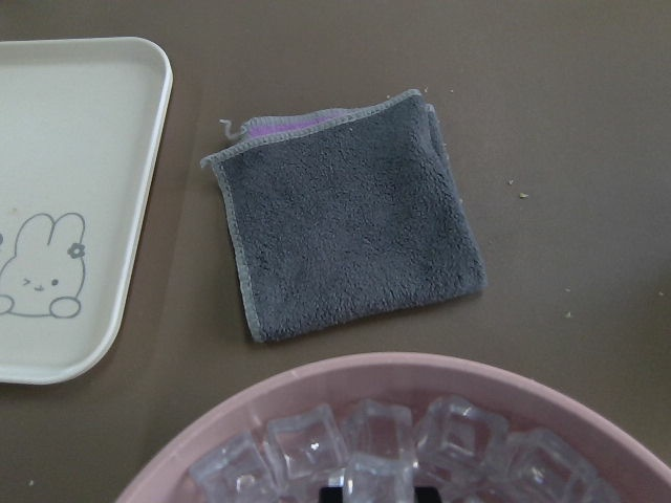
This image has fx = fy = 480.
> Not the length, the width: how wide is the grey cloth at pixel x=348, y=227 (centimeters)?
Around 12.3 cm across.
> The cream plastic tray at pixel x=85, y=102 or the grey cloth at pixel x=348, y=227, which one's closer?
The grey cloth is closer to the camera.
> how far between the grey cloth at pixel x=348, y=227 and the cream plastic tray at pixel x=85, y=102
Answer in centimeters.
That's roughly 20.1 cm.
